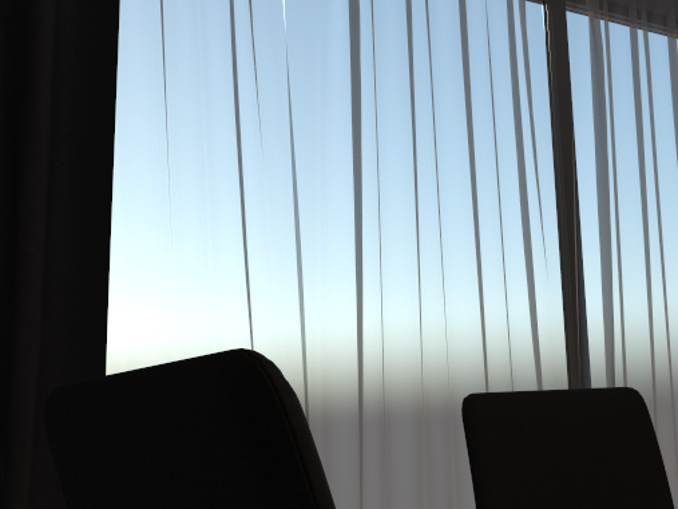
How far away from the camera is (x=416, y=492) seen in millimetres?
3565

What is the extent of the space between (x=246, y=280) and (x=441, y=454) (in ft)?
2.86

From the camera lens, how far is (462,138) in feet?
12.7

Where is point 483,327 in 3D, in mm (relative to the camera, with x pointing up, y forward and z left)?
(-237, 3792, -469)

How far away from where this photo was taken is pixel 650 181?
4435 mm

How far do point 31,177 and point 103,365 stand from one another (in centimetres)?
47

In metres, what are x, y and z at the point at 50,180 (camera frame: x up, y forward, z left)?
(0.18, 2.98, 0.70)

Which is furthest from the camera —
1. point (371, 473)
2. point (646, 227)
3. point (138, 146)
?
point (646, 227)

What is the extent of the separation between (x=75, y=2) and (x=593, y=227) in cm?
200

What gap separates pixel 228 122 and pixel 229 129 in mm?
20

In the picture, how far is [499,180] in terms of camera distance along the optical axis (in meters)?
4.02

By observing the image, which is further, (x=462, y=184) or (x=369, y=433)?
(x=462, y=184)

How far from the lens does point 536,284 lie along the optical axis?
4.02 metres

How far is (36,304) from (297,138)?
3.39 feet

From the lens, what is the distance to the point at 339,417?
3.49m

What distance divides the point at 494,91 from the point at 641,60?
0.80m

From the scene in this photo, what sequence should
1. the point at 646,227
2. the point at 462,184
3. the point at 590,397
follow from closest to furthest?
the point at 590,397 → the point at 462,184 → the point at 646,227

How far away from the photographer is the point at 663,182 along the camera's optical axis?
4.51 m

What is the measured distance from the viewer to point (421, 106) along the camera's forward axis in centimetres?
385

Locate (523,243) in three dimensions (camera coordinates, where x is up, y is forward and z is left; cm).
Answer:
(4, 396, -63)

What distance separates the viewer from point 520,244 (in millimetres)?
3964

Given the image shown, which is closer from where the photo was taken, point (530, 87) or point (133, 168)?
point (133, 168)

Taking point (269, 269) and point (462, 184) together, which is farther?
point (462, 184)
